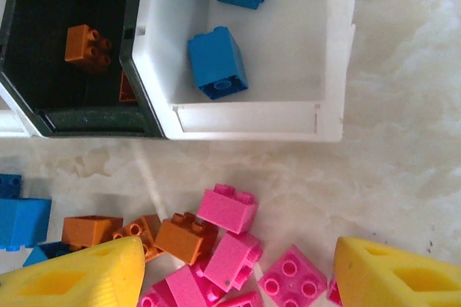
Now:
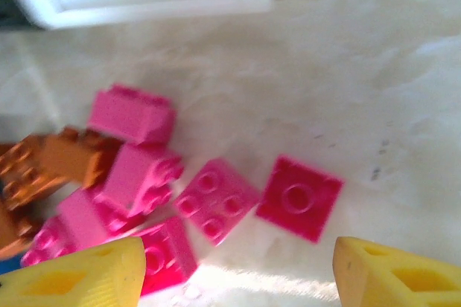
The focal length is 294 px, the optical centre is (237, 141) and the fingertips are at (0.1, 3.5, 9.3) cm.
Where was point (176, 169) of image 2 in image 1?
[259, 253]
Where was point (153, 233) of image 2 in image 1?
[242, 306]
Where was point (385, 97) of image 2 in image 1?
[429, 206]
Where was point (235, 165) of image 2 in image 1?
[306, 253]
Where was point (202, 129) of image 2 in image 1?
[278, 220]
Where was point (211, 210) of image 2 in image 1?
[290, 291]
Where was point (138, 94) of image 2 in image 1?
[236, 193]
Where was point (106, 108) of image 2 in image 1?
[212, 204]
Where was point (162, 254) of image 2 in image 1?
out of view
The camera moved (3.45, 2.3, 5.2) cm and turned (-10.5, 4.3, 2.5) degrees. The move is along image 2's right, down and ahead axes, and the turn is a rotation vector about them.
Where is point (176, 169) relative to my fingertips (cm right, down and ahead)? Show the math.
In image 1: (259, 253)
Lens distortion: small
Corrected for the turn = (259, 253) rotated by (10.5, -4.3, -2.5) degrees = (240, 194)
Parallax in x = 240 - 176 = 64 px
Pixels from centre = 240 - 237 = 3 px
Depth = (focal length * move right - pixels from centre * move ahead) / parallax = (294 * 3.45 - 3 * 5.2) / 64 = (1014.3 - 15.6) / 64 = 998.7 / 64 = 15.6 cm
Right of the camera = (x - centre x) * depth / focal length = (176 - 237) * 15.6 / 294 = -3.2 cm
Down from the camera = (y - centre y) * depth / focal length = (169 - 141) * 15.6 / 294 = 1.5 cm
Offset = (right, down, depth) - fingertips = (-3.2, 1.5, 15.6) - (0.1, 3.5, 9.3) = (-3.3, -2.0, 6.3) cm
Between the fingers? no
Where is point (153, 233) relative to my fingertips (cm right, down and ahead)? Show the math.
In image 1: (242, 306)
Lens distortion: small
Corrected for the turn = (242, 306) rotated by (10.5, -4.3, -2.5) degrees = (226, 241)
Parallax in x = 226 - 153 = 73 px
Pixels from centre = 226 - 237 = -11 px
Depth = (focal length * move right - pixels from centre * move ahead) / parallax = (294 * 3.45 - (-11) * 5.2) / 73 = (1014.3 - (-57.2)) / 73 = 1071.5 / 73 = 14.7 cm
Right of the camera = (x - centre x) * depth / focal length = (153 - 237) * 14.7 / 294 = -4.2 cm
Down from the camera = (y - centre y) * depth / focal length = (233 - 141) * 14.7 / 294 = 4.6 cm
Offset = (right, down, depth) - fingertips = (-4.2, 4.6, 14.7) - (0.1, 3.5, 9.3) = (-4.3, 1.1, 5.4) cm
Between the fingers? no
